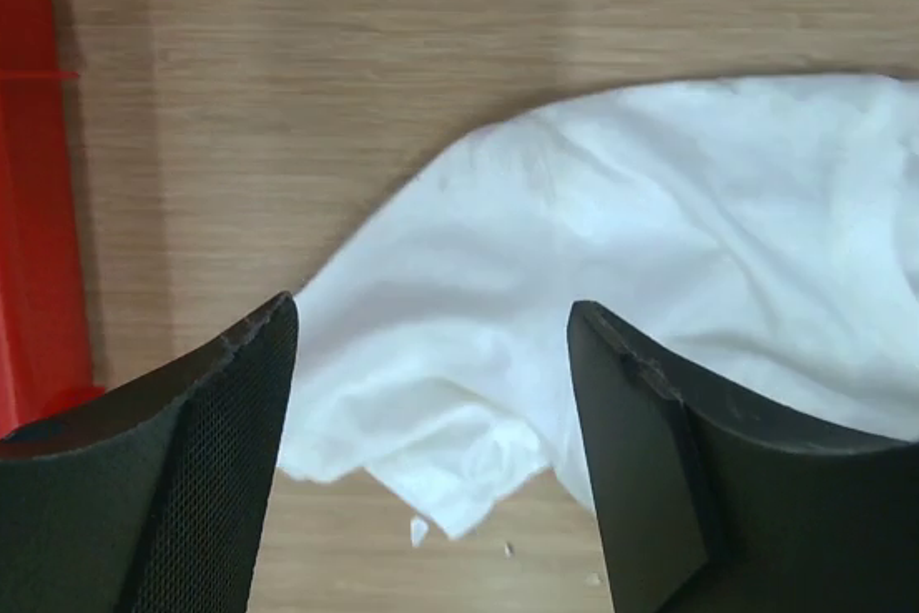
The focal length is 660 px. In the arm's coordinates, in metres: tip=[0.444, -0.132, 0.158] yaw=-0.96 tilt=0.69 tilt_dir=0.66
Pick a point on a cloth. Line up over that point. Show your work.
Cloth: pixel (776, 226)
Spot straight below the gripper: (453, 216)
Gap right in the image ~ 0.136 m
Gap up in the image ~ -0.004 m
Image right, in the arm's axes = (cos(yaw), sin(yaw)) = (cos(-0.96), sin(-0.96)) = (0.574, -0.819)
Image up, in the arm's axes = (-sin(yaw), cos(yaw)) = (0.819, 0.574)
Move = gap right * image right + gap up * image up = 0.136 * (0.574, -0.819) + (-0.004) * (0.819, 0.574) = (0.075, -0.114) m
Goal = tip + move = (0.444, -0.132) + (0.075, -0.114) = (0.519, -0.246) m
Length of the move = sqrt(0.075**2 + (-0.114)**2) = 0.136 m
Lined up before the move (within 0.02 m)? 0.136 >= 0.02, so no
